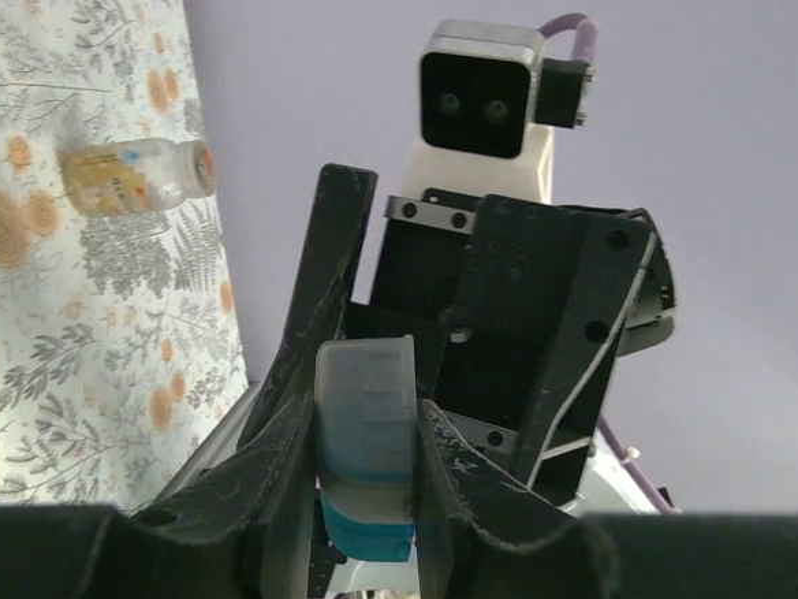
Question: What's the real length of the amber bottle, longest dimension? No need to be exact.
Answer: 10 centimeters

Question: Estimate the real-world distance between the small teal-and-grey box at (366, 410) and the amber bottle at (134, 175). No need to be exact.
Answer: 34 centimeters

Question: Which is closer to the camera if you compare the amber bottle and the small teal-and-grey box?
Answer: the small teal-and-grey box

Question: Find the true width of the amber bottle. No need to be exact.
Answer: 5 centimeters

